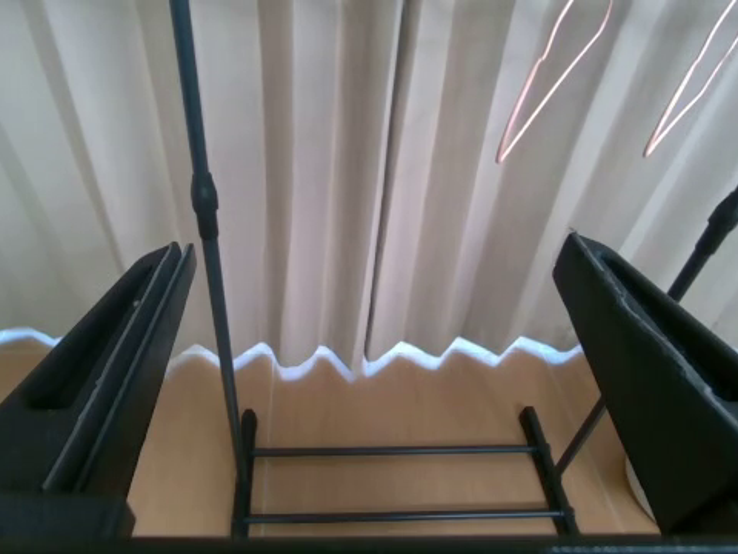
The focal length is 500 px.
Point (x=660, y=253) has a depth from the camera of 135 cm.
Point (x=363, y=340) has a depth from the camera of 139 cm.
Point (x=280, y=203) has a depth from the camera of 111 cm.
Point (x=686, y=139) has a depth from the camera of 112 cm.
